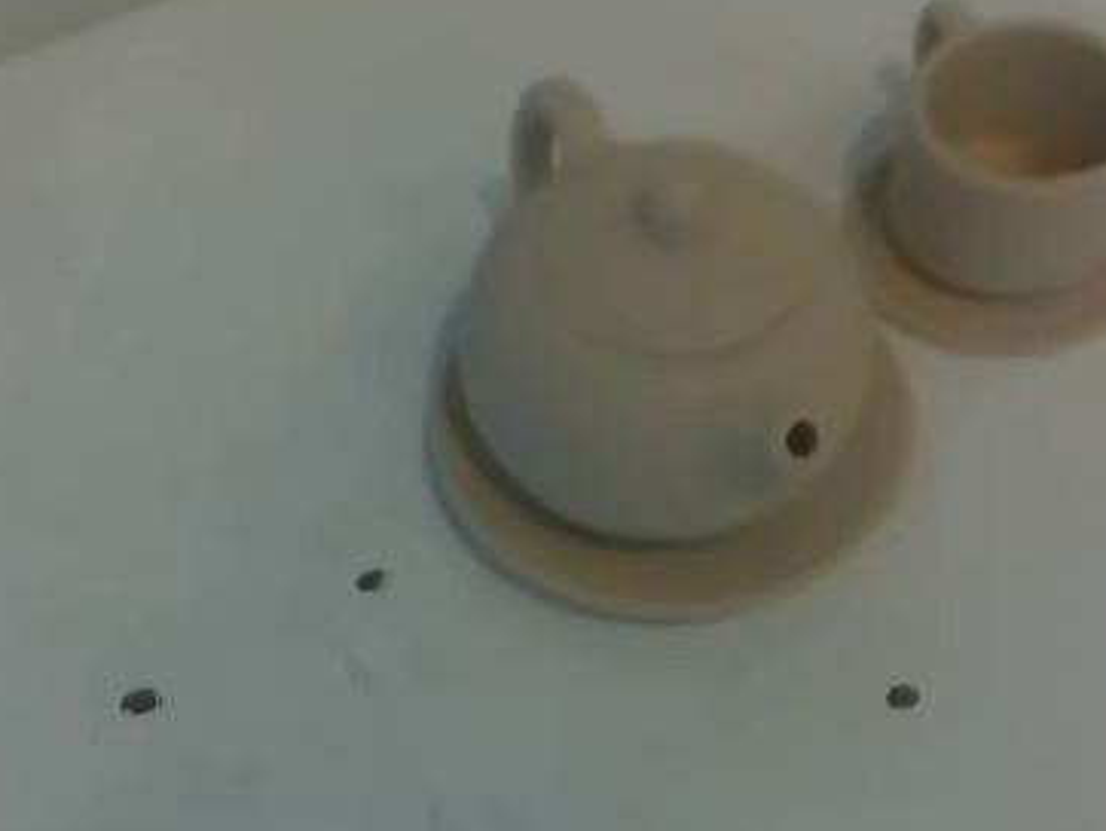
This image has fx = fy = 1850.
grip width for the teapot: 8.3 centimeters.
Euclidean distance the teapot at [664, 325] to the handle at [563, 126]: 6.6 centimeters.
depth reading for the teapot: 35.9 centimeters.
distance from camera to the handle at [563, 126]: 39.9 centimeters.
